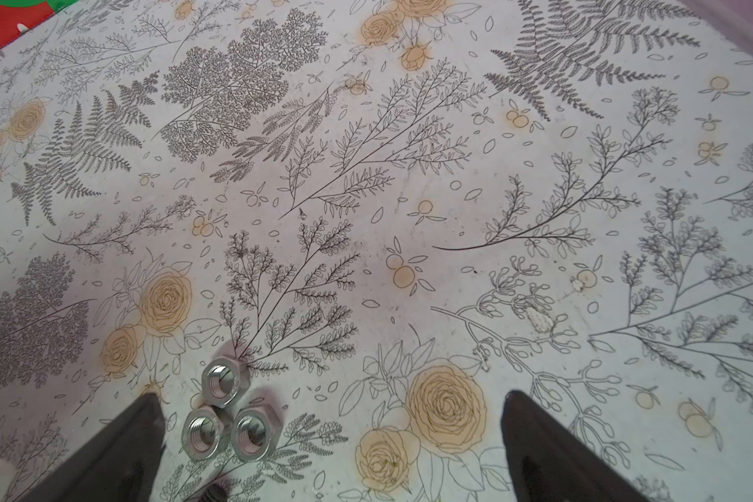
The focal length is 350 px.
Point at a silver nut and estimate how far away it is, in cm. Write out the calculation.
Position in the image: (257, 426)
Edge pixels: (231, 436), (282, 428)
Size in pixels = √((282 − 231)² + (436 − 428)²) = 52 px
Actual size ≈ 2.8 cm
Distance from the camera = focal length × actual size ÷ size in pixels = 350 × 2.8 ÷ 52 = 18.8 cm
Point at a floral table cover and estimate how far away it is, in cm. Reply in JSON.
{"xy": [388, 155], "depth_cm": 23.3}
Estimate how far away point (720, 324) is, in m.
0.166
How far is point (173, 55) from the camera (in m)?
0.311
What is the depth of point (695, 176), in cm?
18.8
